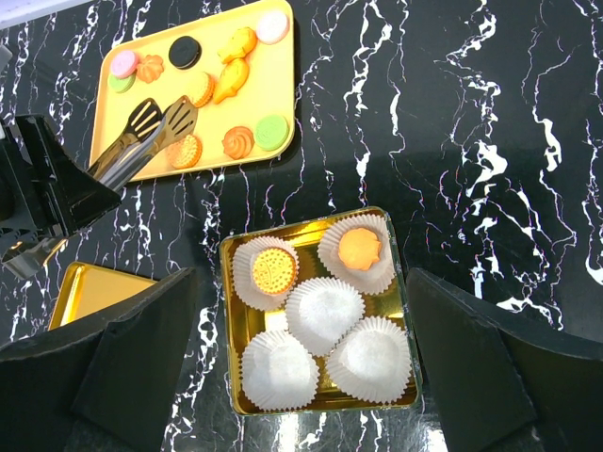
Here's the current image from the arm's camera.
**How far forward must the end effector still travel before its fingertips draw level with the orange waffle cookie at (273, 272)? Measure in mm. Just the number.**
134

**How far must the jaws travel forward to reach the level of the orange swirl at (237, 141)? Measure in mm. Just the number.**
282

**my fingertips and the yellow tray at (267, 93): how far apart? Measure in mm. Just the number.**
360

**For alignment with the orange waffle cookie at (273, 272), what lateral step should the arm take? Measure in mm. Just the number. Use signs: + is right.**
-31

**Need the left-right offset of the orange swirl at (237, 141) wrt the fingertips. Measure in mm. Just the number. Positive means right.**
-77

